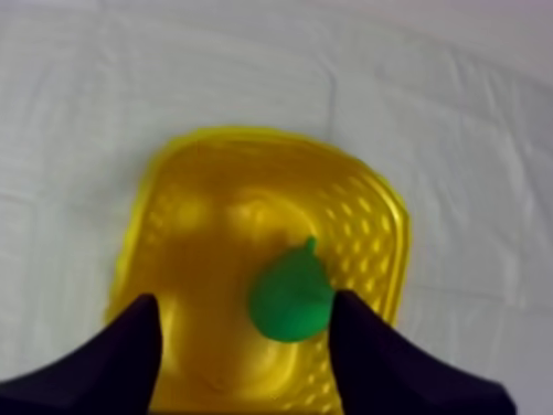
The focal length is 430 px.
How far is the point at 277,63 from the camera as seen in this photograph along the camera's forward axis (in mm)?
375

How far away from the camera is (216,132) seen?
0.816 feet

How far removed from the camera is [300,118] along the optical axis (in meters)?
0.375

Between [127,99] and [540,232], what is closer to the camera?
[127,99]

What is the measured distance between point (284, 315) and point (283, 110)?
177 millimetres

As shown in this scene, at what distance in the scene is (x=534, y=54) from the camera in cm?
40.1

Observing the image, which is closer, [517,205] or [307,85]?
[307,85]

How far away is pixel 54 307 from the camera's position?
314 millimetres

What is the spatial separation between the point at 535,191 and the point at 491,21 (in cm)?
19.6

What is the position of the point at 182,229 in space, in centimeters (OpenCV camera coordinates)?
(-7.5, 1.7, 34.0)

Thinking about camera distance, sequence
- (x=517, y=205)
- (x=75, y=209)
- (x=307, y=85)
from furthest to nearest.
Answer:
1. (x=517, y=205)
2. (x=307, y=85)
3. (x=75, y=209)

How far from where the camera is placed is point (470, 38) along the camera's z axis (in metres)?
0.402

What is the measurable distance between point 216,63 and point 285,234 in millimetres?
161

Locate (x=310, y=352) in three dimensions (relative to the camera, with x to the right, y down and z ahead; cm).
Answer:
(2.9, 12.1, 34.3)

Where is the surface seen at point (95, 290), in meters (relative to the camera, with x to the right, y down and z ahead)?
(-0.147, 0.068, 0.323)

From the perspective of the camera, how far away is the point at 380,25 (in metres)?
0.404

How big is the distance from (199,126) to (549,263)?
411mm

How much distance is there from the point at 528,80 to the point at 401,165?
0.225 meters

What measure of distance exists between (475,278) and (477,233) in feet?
0.151

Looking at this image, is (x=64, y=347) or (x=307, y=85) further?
(x=307, y=85)

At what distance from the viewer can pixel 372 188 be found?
28.6 cm

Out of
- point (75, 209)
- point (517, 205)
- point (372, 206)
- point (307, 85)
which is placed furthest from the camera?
point (517, 205)

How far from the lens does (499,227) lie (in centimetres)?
41.1
